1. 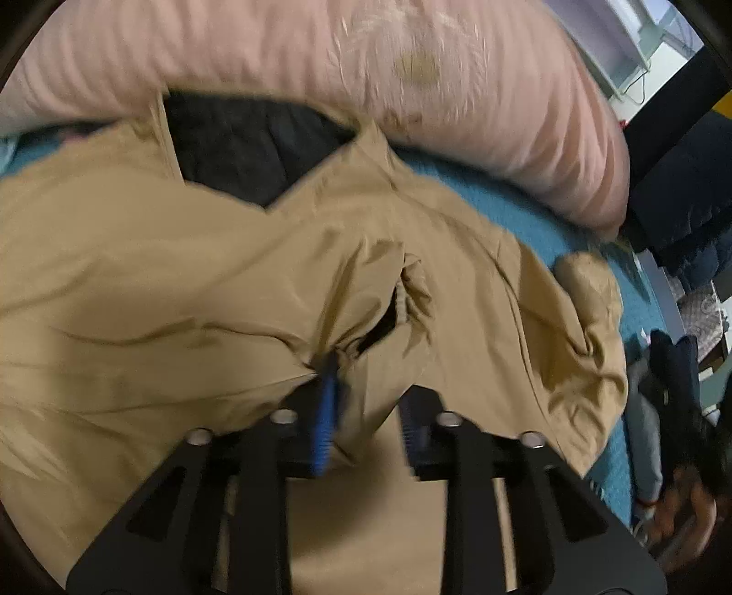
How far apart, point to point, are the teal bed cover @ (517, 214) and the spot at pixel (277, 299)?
Just about 26 cm.
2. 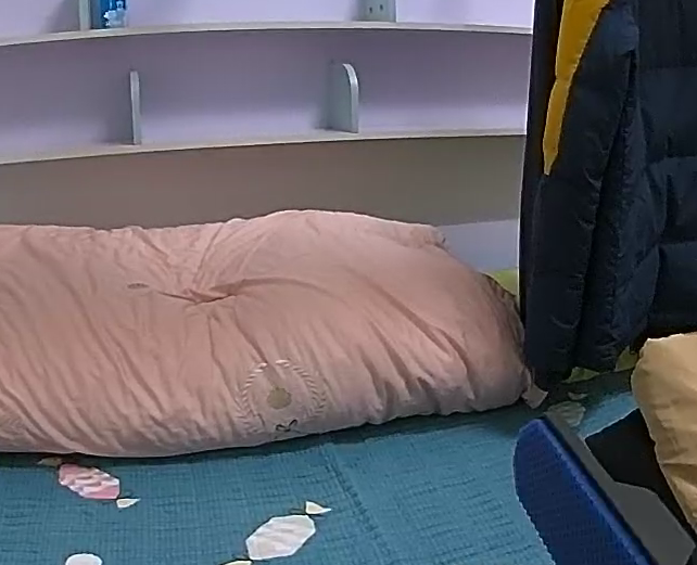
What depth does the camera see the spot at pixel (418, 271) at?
It's 104 cm away.
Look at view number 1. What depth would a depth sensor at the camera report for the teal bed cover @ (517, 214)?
Depth: 26 cm.
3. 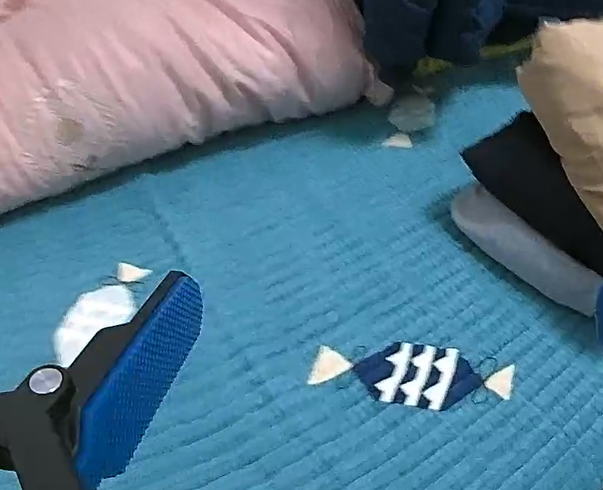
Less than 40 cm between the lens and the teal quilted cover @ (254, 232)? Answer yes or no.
No.
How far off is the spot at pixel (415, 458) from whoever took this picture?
Roughly 34 cm from the viewpoint.
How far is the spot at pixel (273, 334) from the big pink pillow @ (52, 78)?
34 cm or so.
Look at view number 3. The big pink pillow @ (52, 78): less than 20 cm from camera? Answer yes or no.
No.
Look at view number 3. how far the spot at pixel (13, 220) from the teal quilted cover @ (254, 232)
About 30 cm apart.
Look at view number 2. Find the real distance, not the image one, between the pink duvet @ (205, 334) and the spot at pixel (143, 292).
About 13 cm, straight-line.
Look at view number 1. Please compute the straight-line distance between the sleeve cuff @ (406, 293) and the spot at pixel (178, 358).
Just about 12 cm.
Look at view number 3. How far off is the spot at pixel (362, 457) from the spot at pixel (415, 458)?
It comes to 4 cm.
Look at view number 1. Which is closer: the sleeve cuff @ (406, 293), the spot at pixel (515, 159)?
The sleeve cuff @ (406, 293) is nearer.
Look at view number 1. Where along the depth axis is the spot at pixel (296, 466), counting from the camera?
Roughly 6 cm from the viewpoint.
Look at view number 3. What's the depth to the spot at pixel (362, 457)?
Roughly 34 cm.
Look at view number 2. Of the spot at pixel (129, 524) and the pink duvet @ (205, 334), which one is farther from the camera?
The pink duvet @ (205, 334) sits farther back.
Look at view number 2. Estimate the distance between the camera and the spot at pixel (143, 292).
Maybe 95 cm.
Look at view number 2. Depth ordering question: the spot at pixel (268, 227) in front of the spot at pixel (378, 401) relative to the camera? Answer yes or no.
No.
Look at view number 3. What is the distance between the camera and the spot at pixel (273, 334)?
Around 43 cm.
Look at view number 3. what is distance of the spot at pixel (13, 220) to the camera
It's 52 cm away.
